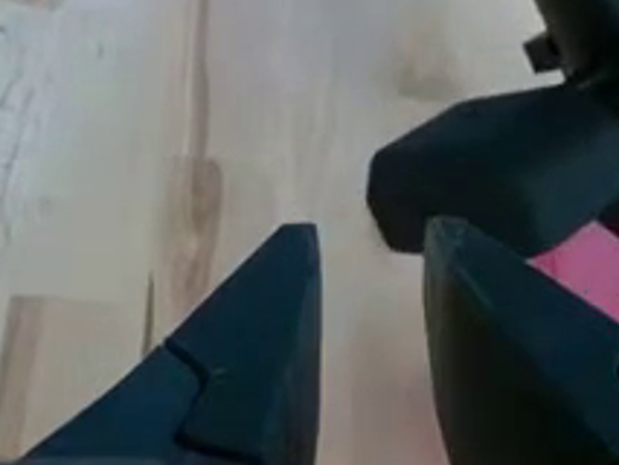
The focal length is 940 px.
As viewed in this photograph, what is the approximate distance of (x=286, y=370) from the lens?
0.073 metres

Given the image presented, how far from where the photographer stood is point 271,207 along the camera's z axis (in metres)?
0.353

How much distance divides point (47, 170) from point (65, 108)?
0.094ft

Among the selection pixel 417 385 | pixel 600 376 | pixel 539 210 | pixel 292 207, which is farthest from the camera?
pixel 292 207

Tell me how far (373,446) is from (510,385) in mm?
242

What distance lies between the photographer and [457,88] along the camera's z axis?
41.2 centimetres

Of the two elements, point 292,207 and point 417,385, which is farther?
point 292,207

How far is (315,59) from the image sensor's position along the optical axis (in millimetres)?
400

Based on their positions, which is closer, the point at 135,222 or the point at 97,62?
the point at 135,222

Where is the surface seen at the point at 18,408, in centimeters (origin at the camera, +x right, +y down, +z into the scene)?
(-8.7, 5.2, 29.1)

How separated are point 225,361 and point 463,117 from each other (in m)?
0.164

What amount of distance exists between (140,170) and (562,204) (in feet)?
0.610

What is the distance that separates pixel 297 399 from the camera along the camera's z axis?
0.080 meters

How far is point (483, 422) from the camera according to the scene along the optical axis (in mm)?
86

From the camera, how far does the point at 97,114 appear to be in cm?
35.6

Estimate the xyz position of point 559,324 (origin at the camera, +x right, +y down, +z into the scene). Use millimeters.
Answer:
(21, 7, 80)

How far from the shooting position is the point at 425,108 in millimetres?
401

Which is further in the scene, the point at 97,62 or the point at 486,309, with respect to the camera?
the point at 97,62

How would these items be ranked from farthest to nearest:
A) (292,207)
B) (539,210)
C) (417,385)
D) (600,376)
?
(292,207) > (417,385) > (539,210) > (600,376)

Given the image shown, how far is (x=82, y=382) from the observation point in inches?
11.81

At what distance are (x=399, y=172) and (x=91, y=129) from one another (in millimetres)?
164

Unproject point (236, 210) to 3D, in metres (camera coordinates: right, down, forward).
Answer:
(-0.027, -0.009, 0.348)

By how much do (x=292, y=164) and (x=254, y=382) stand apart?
29.9 centimetres
